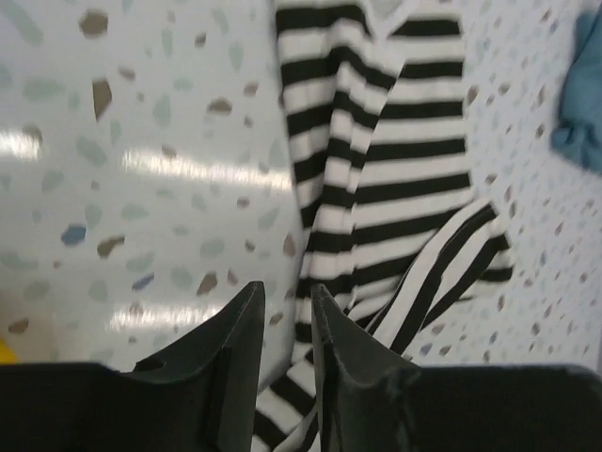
The camera is separated from the point at (540, 32) by 45.6 cm.
Measured from the camera, the farther of the point at (123, 65) and the point at (493, 352) is the point at (493, 352).
The extra depth of the point at (578, 250) over the point at (581, 71) is 7.2 cm.
The distance from the camera to the point at (160, 229) is 26.1 cm.
The point at (296, 382) is at a depth of 30.5 cm.
